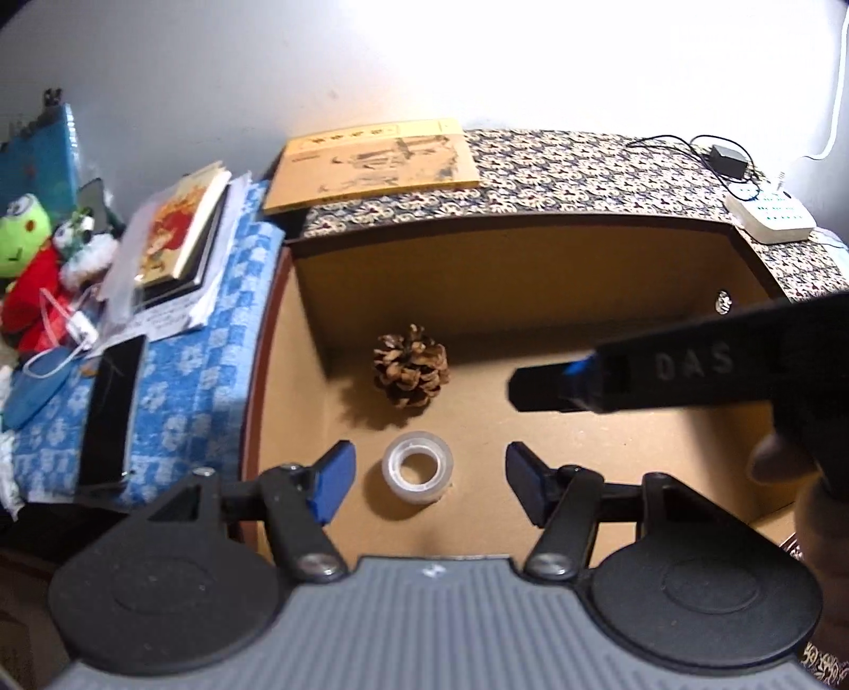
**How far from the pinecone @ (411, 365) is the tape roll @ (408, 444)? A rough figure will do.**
Roughly 2 in

